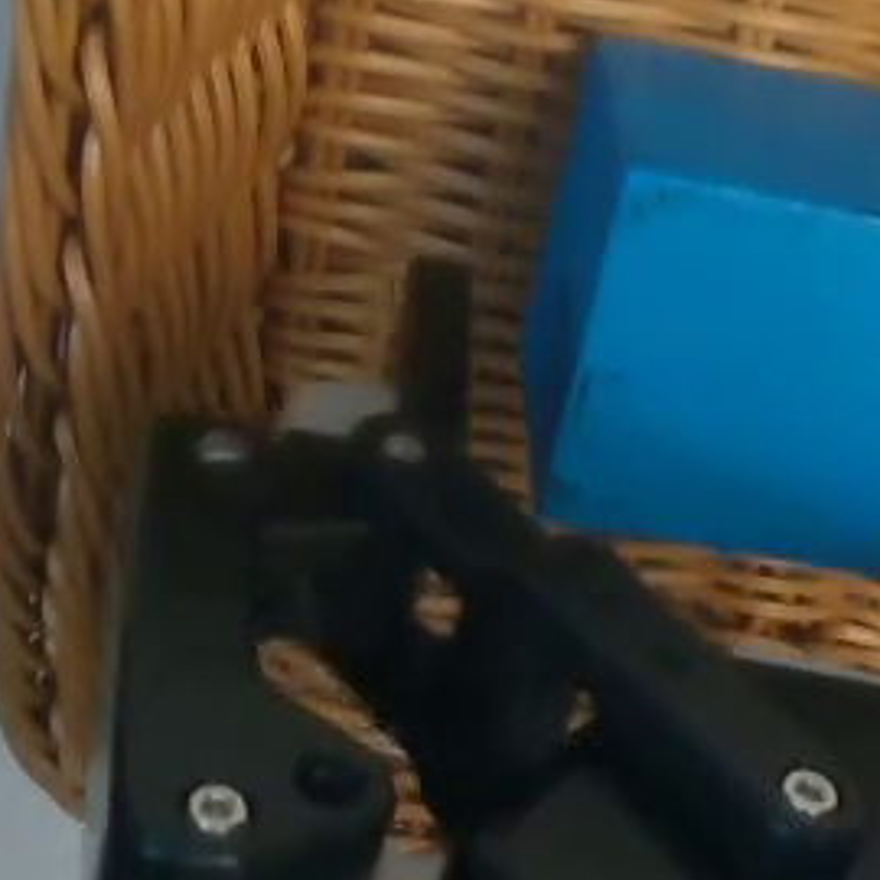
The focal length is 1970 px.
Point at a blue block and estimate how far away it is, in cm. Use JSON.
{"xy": [783, 259], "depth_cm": 23.4}
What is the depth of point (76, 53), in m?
0.225
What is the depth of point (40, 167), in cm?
23.3
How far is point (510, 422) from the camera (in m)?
0.307
